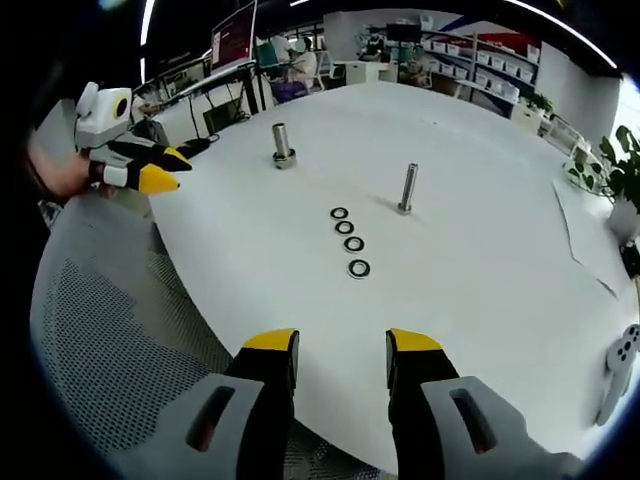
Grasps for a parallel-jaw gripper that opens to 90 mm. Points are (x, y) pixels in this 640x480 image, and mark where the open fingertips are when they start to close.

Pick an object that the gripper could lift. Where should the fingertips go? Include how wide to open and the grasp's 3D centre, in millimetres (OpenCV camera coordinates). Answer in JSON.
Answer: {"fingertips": [[393, 186], [423, 193]], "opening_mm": 33, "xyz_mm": [78, -51, 207]}

